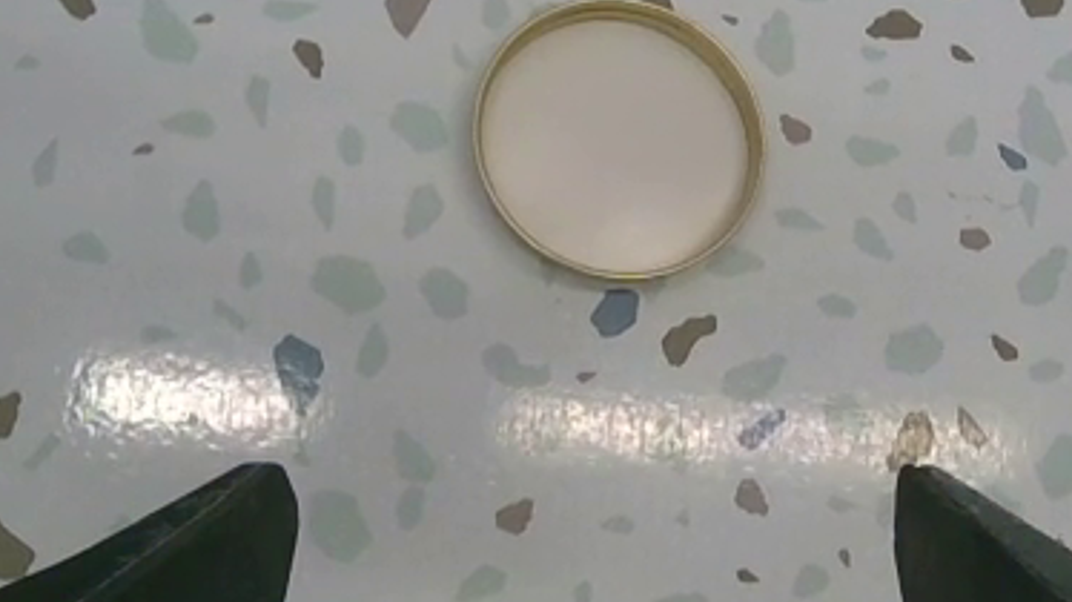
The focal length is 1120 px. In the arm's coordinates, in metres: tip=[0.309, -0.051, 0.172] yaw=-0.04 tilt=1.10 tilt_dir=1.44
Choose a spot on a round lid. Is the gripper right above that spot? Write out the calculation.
Round lid: at (617, 121)
Going straight down, the gripper lands at: (510, 543)
Gap right in the picture ≈ 0.027 m
Gap up in the picture ≈ 0.122 m
Picture right, in the arm's axes = (cos(yaw), sin(yaw)) = (cos(-0.04), sin(-0.04)) = (0.999, -0.040)
Picture up, in the arm's axes = (-sin(yaw), cos(yaw)) = (0.040, 0.999)
Move = gap right · picture right + gap up · picture up = 0.027 · (0.999, -0.040) + 0.122 · (0.040, 0.999) = (0.032, 0.121) m
Goal = tip + move = (0.309, -0.051) + (0.032, 0.121) = (0.341, 0.070) m
Length of the move = √(0.032² + 0.121²) = 0.125 m
Lined up (within 0.02 m)? 0.125 ≥ 0.02, so no
